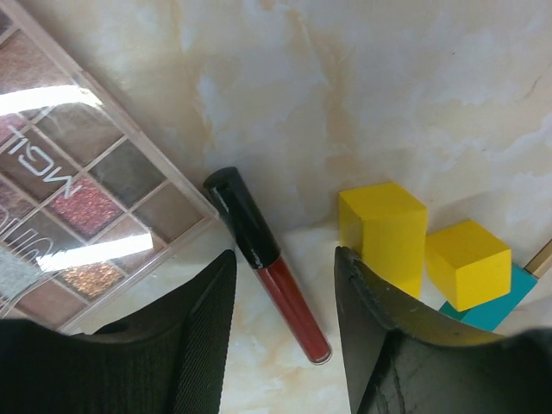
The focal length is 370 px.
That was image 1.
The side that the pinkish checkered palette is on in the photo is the left.
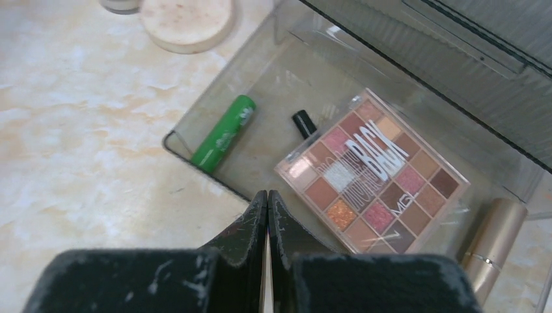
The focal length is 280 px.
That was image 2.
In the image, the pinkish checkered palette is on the right.
